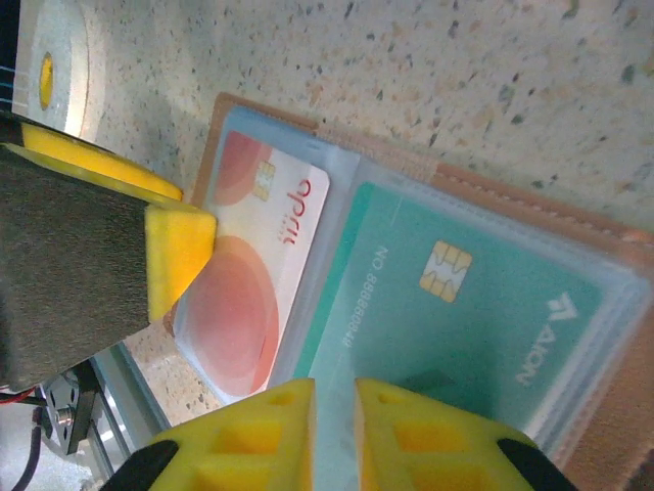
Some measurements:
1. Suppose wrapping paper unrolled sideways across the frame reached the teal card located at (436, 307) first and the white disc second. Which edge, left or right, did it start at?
right
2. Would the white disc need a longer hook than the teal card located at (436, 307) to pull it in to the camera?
yes
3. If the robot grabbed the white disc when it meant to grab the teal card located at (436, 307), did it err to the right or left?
left
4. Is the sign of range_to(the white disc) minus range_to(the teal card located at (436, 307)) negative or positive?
positive
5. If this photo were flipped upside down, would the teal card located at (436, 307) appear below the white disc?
no
